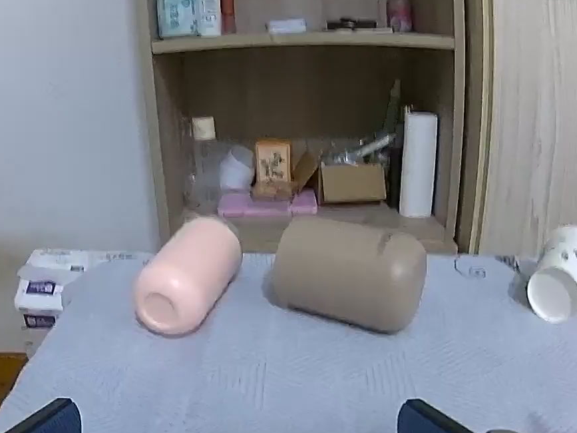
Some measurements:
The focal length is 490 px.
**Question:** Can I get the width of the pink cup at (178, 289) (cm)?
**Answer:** 5.9 cm

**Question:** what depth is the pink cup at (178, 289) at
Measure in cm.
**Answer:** 35.2 cm

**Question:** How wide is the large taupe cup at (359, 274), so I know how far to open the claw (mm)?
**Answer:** 73 mm

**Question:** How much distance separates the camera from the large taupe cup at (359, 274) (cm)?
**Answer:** 34.5 cm

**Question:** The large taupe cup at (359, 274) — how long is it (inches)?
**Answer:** 4.4 in

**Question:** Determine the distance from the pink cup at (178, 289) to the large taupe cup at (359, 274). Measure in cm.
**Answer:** 13.0 cm

